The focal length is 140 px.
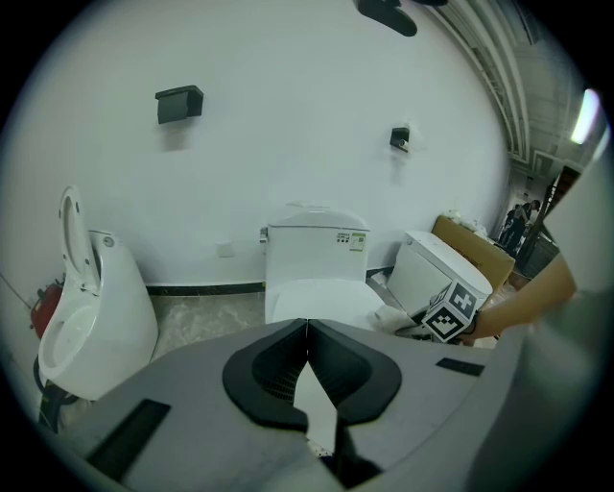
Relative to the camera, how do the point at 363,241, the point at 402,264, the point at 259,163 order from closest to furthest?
1. the point at 363,241
2. the point at 259,163
3. the point at 402,264

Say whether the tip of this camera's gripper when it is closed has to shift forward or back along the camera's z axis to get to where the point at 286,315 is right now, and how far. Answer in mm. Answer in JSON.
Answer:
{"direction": "forward", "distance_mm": 237}

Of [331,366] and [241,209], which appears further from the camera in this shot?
[241,209]

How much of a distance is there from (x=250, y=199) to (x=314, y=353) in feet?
2.304

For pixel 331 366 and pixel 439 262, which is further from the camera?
pixel 439 262

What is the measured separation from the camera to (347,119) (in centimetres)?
58.1

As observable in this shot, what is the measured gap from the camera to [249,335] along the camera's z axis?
7.6 cm

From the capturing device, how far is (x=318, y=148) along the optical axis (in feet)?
2.061

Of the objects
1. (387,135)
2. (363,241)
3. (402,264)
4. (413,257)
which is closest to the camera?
(363,241)

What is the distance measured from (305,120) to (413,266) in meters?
1.119

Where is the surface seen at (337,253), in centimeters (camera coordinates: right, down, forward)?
(11.4, 3.4, 52.9)

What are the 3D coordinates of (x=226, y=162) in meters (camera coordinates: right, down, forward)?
(-0.358, -0.366, 0.554)

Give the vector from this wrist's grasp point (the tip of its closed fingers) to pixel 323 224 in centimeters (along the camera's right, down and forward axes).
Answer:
(5.1, -12.0, 37.4)

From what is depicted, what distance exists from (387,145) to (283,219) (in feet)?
2.580

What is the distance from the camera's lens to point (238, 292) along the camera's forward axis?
910mm

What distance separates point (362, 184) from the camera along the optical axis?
0.778 metres

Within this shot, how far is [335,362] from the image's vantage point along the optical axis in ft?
0.233

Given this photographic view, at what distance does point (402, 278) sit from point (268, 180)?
3.754ft

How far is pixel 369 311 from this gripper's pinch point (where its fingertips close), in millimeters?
361

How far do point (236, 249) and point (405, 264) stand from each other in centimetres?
116.5

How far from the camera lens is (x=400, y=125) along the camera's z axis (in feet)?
2.097

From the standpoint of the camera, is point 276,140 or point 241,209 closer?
point 276,140

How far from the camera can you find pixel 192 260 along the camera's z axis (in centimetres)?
72.2

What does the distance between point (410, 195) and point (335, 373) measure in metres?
1.215

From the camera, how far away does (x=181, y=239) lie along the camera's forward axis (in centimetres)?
64.8

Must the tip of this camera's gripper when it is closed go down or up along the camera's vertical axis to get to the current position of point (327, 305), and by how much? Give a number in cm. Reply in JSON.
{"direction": "down", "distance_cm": 12.1}

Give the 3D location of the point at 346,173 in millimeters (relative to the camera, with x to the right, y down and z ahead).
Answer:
(220, -385, 726)
